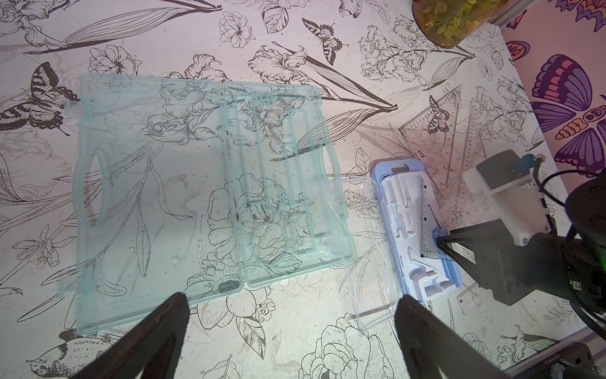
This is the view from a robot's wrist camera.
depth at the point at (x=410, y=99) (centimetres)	41.4
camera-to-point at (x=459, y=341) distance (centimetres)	6.5
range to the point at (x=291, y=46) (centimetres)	36.1
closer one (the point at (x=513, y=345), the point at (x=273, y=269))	point at (x=273, y=269)
